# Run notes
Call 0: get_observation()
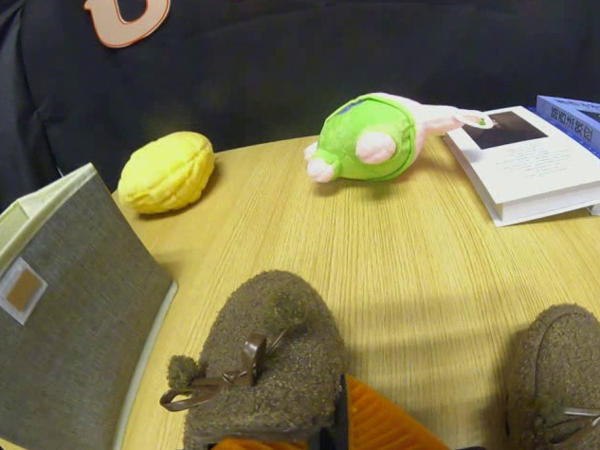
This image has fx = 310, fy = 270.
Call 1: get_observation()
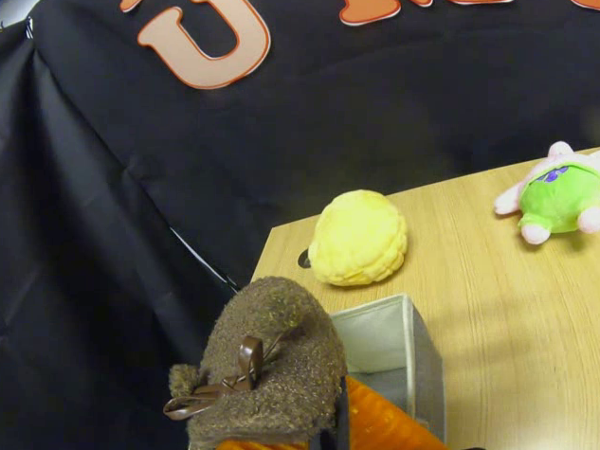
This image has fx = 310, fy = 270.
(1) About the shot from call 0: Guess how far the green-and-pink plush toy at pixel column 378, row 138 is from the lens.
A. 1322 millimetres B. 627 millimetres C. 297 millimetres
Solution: C.
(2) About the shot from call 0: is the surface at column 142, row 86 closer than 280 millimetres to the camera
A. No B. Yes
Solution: A.
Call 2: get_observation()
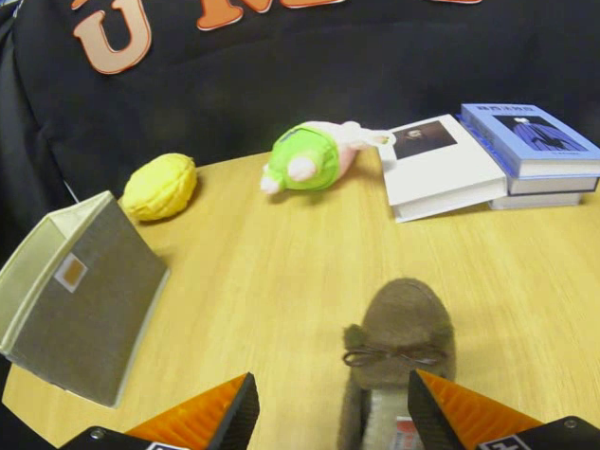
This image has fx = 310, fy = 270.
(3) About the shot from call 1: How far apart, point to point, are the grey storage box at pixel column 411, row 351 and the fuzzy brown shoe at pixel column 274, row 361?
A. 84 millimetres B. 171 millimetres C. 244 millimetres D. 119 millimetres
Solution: D.
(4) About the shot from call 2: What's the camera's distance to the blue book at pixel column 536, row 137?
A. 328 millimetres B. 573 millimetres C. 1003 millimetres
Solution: A.
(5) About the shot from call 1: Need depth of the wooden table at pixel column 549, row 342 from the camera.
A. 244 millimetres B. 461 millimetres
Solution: A.
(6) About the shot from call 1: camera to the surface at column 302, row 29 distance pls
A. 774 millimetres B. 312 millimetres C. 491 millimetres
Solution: C.
